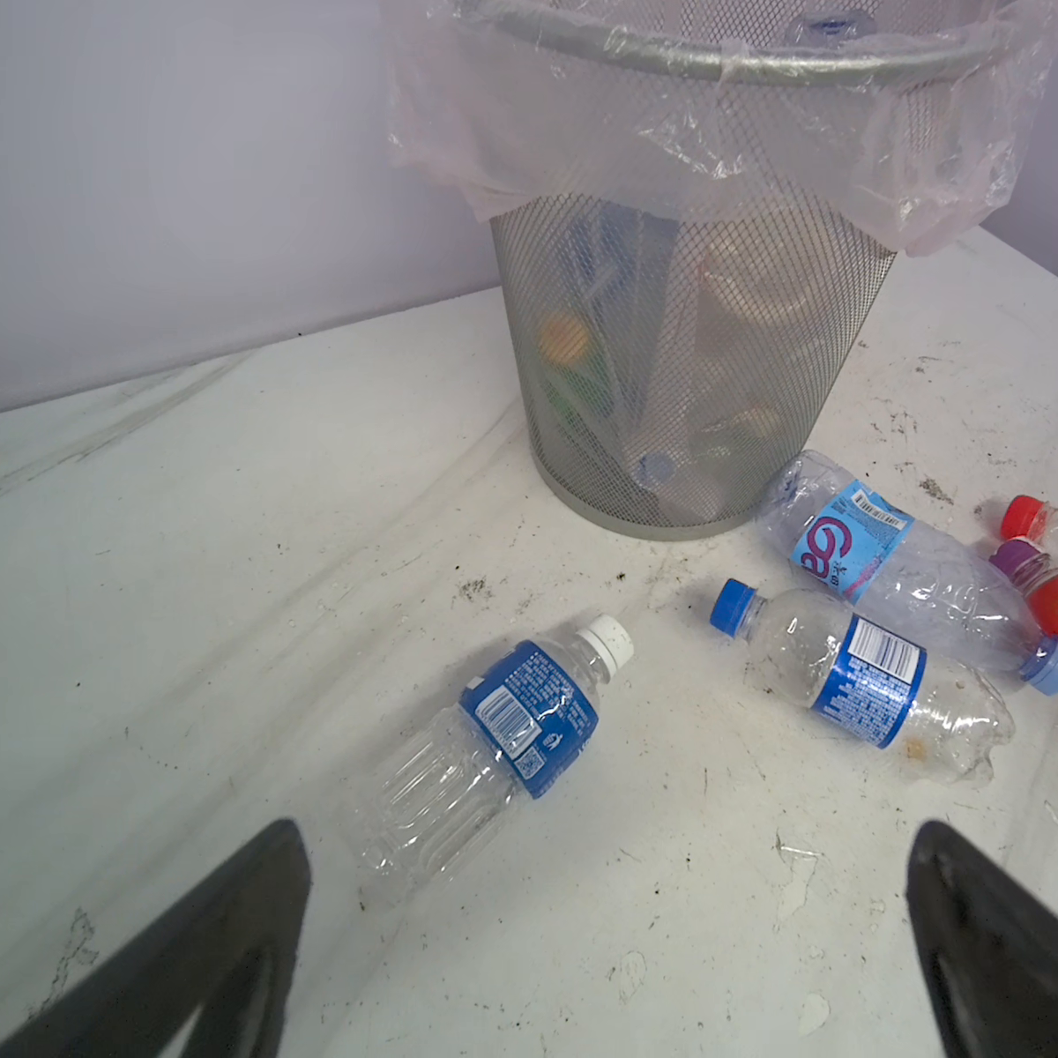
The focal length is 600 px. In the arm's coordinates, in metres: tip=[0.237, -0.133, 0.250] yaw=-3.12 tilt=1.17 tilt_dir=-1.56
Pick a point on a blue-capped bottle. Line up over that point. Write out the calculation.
Blue-capped bottle: pixel (913, 582)
Spot straight below the gripper: (595, 994)
Error right in the picture ≈ 0.186 m
Error up in the picture ≈ 0.179 m
Picture right, in the arm's axes = (cos(yaw), sin(yaw)) = (cos(-3.12), sin(-3.12)) = (-1.000, -0.022)
Picture up, in the arm's axes = (-sin(yaw), cos(yaw)) = (0.022, -1.000)
Move = error right * picture right + error up * picture up = 0.186 * (-1.000, -0.022) + 0.179 * (0.022, -1.000) = (-0.182, -0.183) m
Goal = tip + move = (0.237, -0.133) + (-0.182, -0.183) = (0.055, -0.316) m
Distance to move = sqrt((-0.182)^2 + (-0.183)^2) = 0.258 m
Lined up before moving (within 0.02 m)? 0.258 >= 0.02, so no
